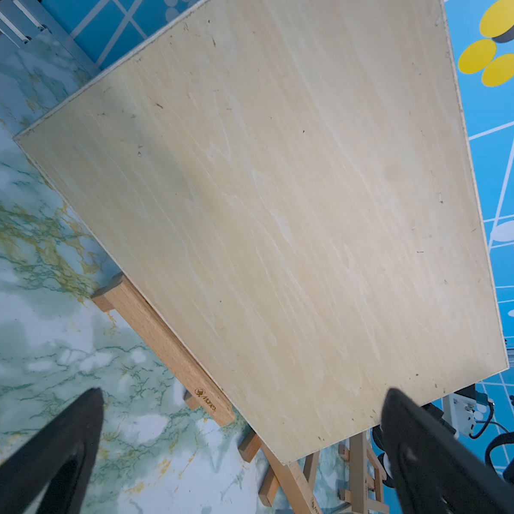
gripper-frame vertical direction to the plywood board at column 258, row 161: up
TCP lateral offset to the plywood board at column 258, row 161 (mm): right 17
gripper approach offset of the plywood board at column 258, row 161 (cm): 16
